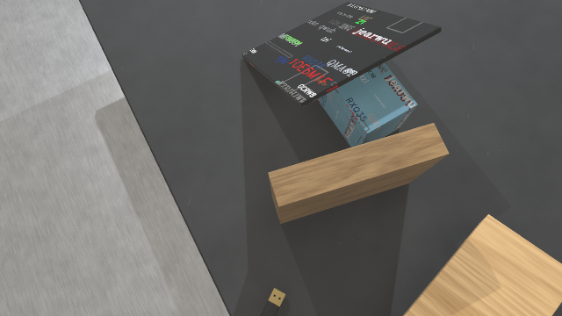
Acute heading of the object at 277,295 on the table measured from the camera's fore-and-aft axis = 30°
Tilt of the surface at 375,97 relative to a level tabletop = 0°
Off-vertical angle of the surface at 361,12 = 56°
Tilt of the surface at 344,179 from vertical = 90°
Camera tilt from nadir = 19°
